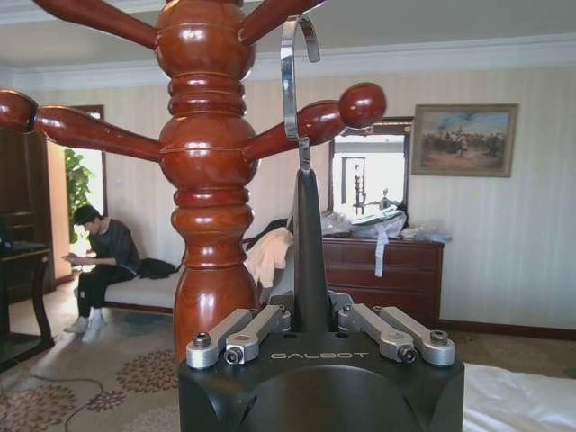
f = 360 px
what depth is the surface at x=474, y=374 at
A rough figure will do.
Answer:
Estimated at 1.3 m.
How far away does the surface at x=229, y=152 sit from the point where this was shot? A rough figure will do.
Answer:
0.3 m, roughly.
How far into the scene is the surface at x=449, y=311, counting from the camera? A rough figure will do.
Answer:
About 3.3 m from the camera.
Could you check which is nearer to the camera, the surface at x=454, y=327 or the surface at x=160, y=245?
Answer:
The surface at x=454, y=327 is nearer.
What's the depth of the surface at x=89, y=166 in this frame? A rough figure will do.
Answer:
4.2 m from the camera.
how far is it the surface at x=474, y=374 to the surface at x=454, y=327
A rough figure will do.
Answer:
I'd say 2.1 m.
